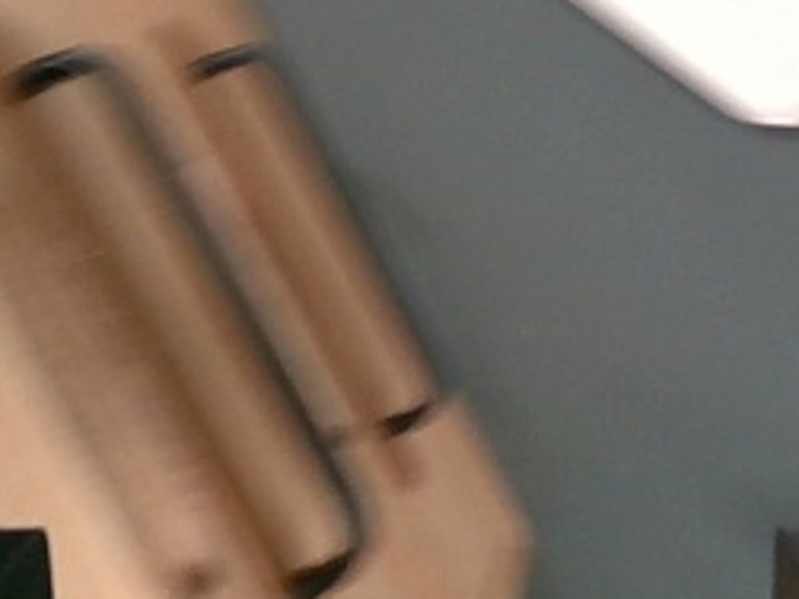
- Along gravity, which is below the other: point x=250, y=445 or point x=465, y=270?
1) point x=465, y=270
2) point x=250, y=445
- 1
